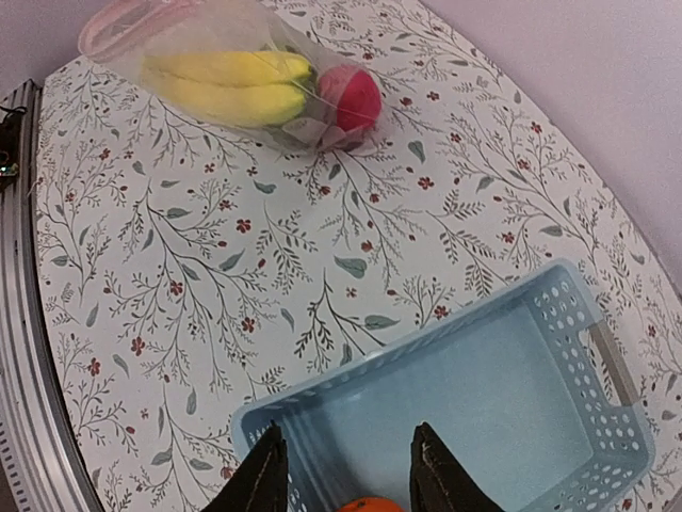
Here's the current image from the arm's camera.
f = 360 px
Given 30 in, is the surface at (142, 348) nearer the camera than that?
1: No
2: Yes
2
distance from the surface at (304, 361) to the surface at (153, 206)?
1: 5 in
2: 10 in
2
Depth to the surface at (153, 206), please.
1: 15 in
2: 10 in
1
